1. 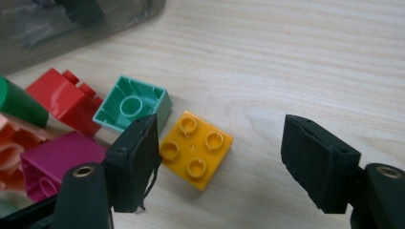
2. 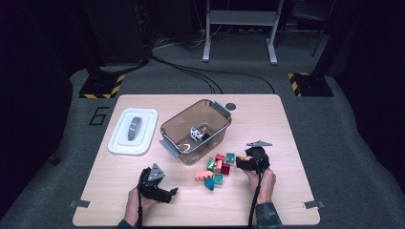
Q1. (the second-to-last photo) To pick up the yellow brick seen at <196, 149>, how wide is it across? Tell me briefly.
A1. Maybe 32 millimetres.

